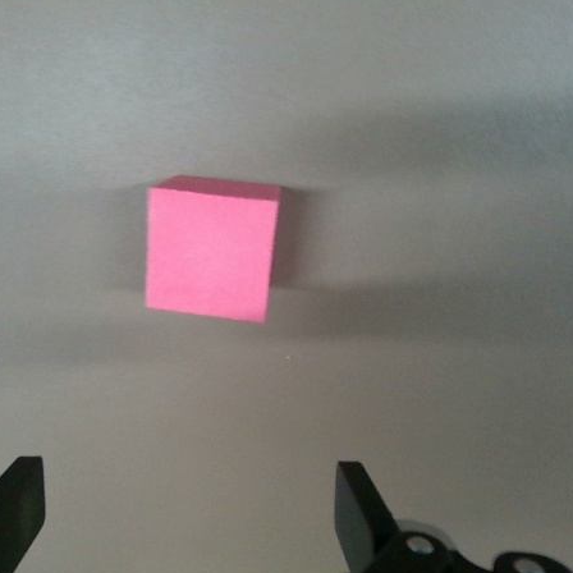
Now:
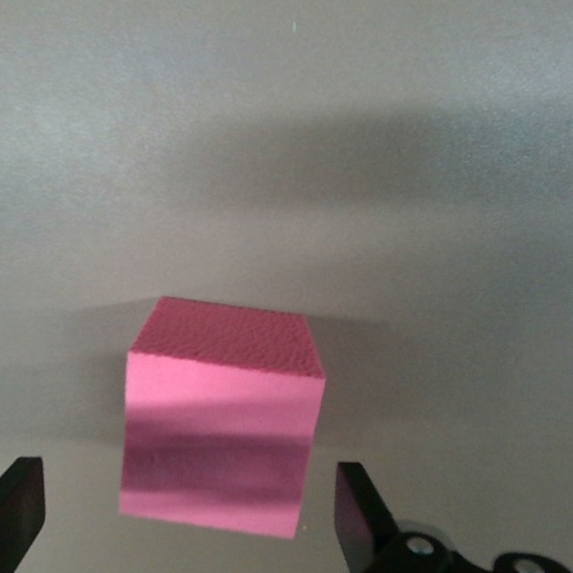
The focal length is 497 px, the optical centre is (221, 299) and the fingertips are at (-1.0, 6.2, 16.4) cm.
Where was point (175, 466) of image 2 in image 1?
[180, 270]
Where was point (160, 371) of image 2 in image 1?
[171, 200]
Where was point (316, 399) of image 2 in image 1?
[272, 215]
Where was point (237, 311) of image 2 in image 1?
[230, 181]
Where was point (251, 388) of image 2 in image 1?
[231, 209]
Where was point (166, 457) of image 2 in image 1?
[175, 263]
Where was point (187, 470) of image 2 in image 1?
[188, 272]
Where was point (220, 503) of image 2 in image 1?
[210, 296]
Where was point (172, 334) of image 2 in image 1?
[180, 185]
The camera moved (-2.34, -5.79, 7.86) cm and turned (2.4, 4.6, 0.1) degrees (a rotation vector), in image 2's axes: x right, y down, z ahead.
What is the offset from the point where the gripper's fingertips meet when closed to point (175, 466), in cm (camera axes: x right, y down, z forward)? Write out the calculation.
Same point in image 1: (180, 270)
Lens distortion: small
Without the rotation = (180, 270) rotated by (-2.4, -4.6, -0.1) degrees = (140, 291)
Shift in y = 291 - 466 = -175 px
Pixels from centre = 291 - 299 = -8 px
Depth = (focal length * move down - pixels from centre * move ahead) / shift = (497 * (-5.79) - (-8) * 7.86) / (-175) = (-2877.63 - (-62.88)) / (-175) = -2814.75 / (-175) = 16.1 cm
Right of the camera = (x - centre x) * depth / focal length = (175 - 221) * 16.1 / 497 = -1.5 cm
Down from the camera = (y - centre y) * depth / focal length = (466 - 299) * 16.1 / 497 = 5.4 cm
From the fingertips = (right, down, depth) - fingertips = (-1.5, 5.4, 16.1) - (-1.0, 6.2, 16.4) = (-0.5, -0.8, -0.3) cm
Would the fingertips close on that exact spot? yes
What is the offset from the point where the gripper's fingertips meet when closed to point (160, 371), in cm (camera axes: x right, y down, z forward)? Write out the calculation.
Same point in image 1: (171, 200)
Lens distortion: small
Without the rotation = (171, 200) rotated by (-2.4, -4.6, -0.1) degrees = (131, 221)
Shift in y = 221 - 371 = -150 px
Pixels from centre = 221 - 299 = -78 px
Depth = (focal length * move down - pixels from centre * move ahead) / shift = (497 * (-5.79) - (-78) * 7.86) / (-150) = (-2877.63 - (-613.08)) / (-150) = -2264.55 / (-150) = 15.1 cm
Right of the camera = (x - centre x) * depth / focal length = (160 - 221) * 15.1 / 497 = -1.9 cm
Down from the camera = (y - centre y) * depth / focal length = (371 - 299) * 15.1 / 497 = 2.2 cm
From the fingertips = (right, down, depth) - fingertips = (-1.9, 2.2, 15.1) - (-1.0, 6.2, 16.4) = (-0.9, -4.0, -1.3) cm
Would the fingertips close on that exact spot? no
